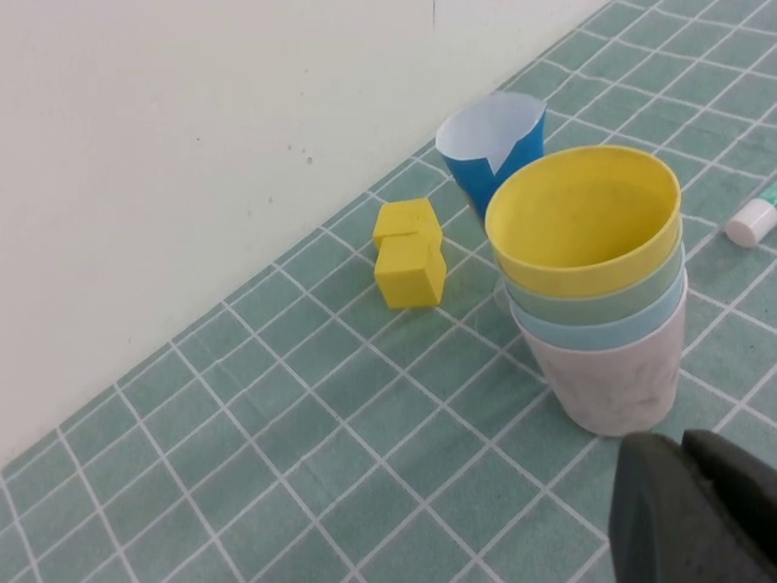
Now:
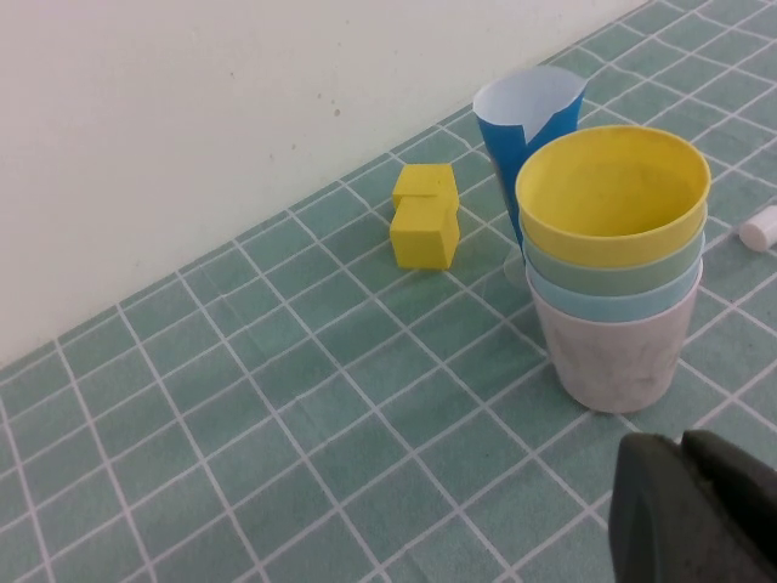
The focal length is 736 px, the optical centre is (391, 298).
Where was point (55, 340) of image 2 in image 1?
[57, 428]
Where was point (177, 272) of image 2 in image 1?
[171, 342]
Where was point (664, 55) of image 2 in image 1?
[629, 56]
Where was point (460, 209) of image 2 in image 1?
[444, 241]
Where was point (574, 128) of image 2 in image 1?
[540, 152]
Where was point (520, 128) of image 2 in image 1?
[484, 160]
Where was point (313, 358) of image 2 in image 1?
[314, 415]
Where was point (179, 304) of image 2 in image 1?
[175, 375]
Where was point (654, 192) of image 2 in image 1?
[628, 209]
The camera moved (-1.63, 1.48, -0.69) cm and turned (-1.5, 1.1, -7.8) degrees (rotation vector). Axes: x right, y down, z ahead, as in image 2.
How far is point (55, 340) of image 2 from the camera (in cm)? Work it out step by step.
Match in image 1: (57, 428)
Lens distortion: small
With the camera's turn undone = (57, 428) rotated by (1.5, -1.1, 7.8) degrees = (28, 362)
Shift in x = 28 - 55 = -27 px
Pixels from centre = 28 - 391 = -363 px
Depth = (focal length * move right - pixels from centre * move ahead) / shift = (736 * (-1.63) - (-363) * (-0.69)) / (-27) = (-1199.68 - 250.47) / (-27) = -1450.15 / (-27) = 53.7 cm
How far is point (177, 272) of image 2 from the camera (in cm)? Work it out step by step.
Match in image 1: (171, 342)
Lens distortion: small
With the camera's turn undone = (171, 342) rotated by (1.5, -1.1, 7.8) degrees = (153, 292)
Shift in x = 153 - 177 = -24 px
Pixels from centre = 153 - 391 = -238 px
Depth = (focal length * move right - pixels from centre * move ahead) / shift = (736 * (-1.63) - (-238) * (-0.69)) / (-24) = (-1199.68 - 164.22) / (-24) = -1363.9 / (-24) = 56.8 cm
